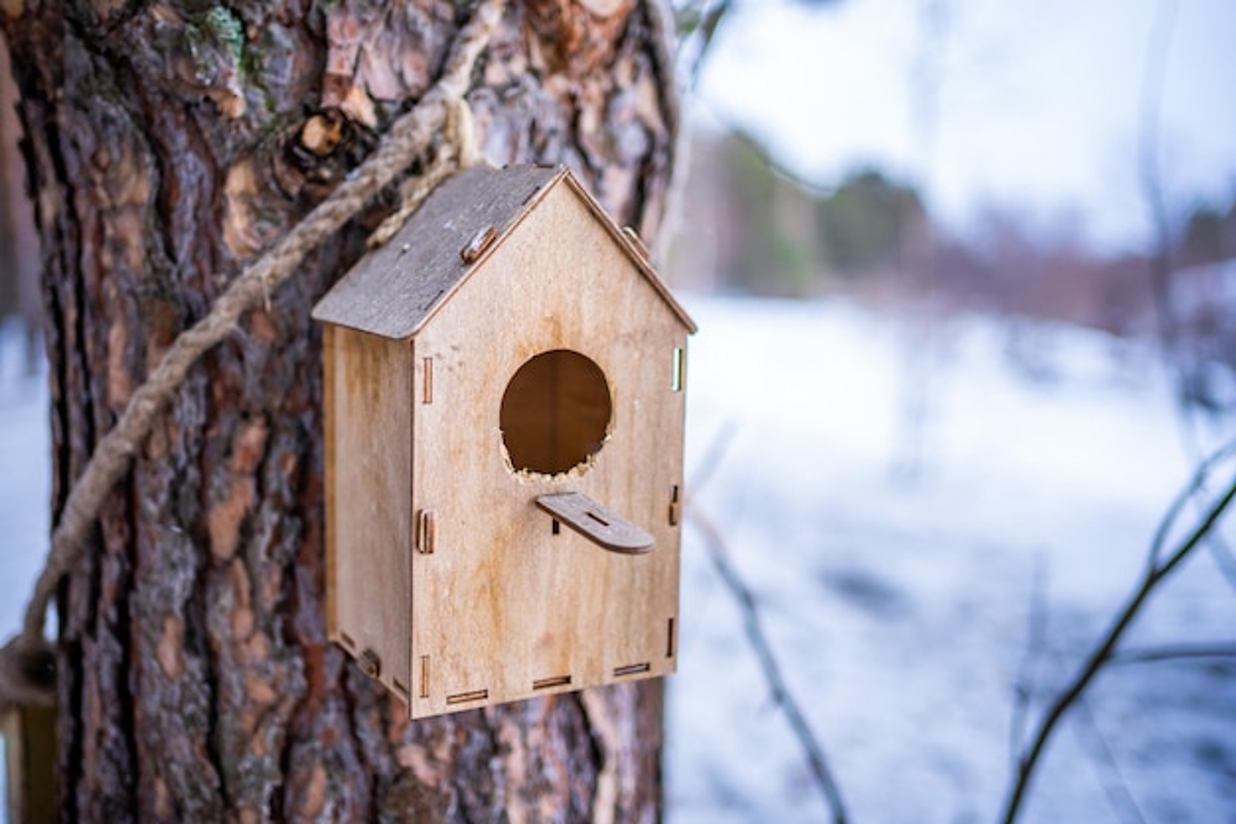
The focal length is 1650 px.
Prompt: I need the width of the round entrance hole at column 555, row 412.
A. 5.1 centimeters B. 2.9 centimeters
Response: A.

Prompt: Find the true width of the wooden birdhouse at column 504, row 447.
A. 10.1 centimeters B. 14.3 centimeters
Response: B.

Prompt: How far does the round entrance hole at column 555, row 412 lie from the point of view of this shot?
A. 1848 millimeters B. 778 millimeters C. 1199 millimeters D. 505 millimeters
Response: B.

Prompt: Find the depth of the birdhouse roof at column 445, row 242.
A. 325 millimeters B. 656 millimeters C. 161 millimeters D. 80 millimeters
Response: B.

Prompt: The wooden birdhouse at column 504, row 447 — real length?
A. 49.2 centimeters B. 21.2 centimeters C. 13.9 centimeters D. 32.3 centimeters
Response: B.

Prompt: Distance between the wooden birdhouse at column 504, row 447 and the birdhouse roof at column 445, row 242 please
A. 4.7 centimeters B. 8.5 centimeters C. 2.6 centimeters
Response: B.

